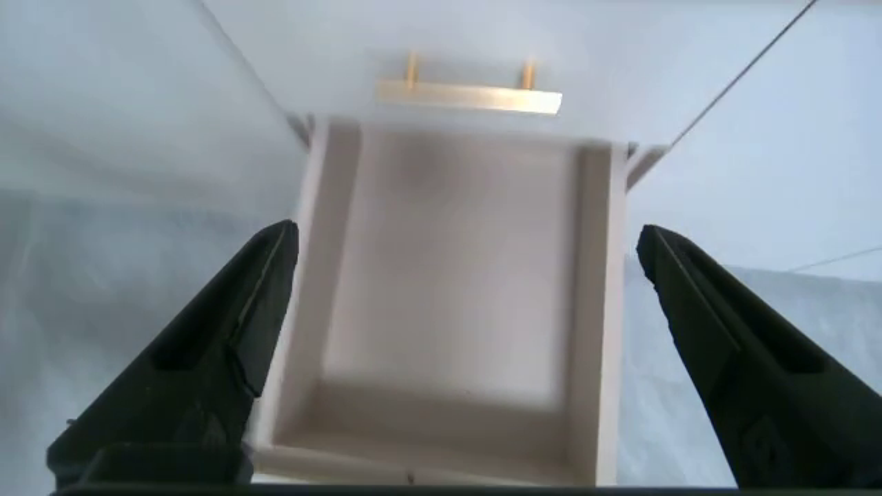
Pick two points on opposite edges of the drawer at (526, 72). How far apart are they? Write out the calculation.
Real size ≈ 33.2 cm
Edges: (255, 72), (737, 72)
Size in the image = 737 − 255 = 482 px
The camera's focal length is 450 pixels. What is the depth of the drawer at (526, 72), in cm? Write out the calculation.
Distance from the camera = focal length × real size / size in the image = 450 × 33.2 / 482 = 31.0 cm
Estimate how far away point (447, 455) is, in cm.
54.8
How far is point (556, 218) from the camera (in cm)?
62.3
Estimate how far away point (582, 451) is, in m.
0.49
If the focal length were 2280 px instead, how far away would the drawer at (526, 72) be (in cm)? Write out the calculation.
Distance from the camera = focal length × real size / size in the image = 2280 × 33.2 / 482 = 157.0 cm
